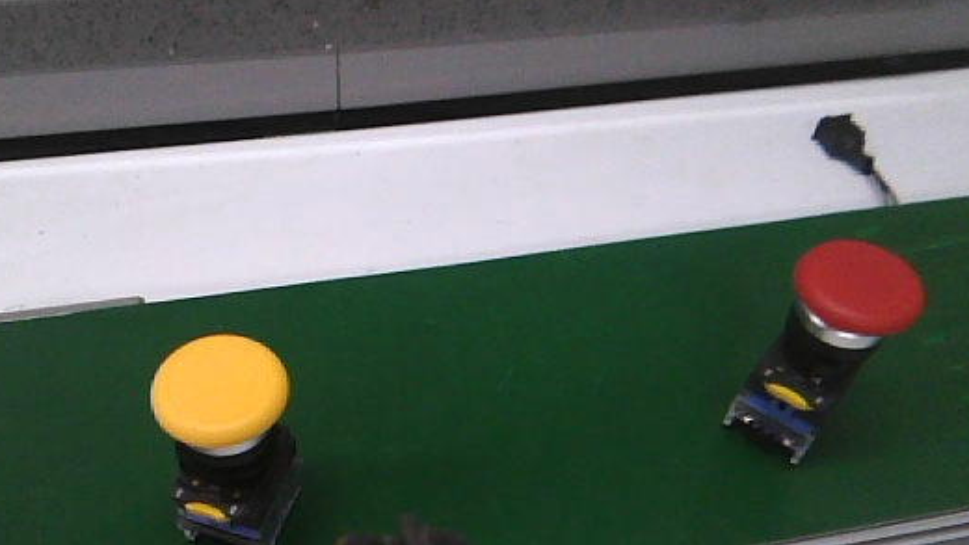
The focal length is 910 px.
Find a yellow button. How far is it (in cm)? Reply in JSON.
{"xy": [220, 389], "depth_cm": 25.7}
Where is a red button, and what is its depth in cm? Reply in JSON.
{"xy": [858, 285], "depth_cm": 29.1}
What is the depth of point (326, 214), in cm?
50.1
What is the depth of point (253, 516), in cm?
28.4
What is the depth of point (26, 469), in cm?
32.2
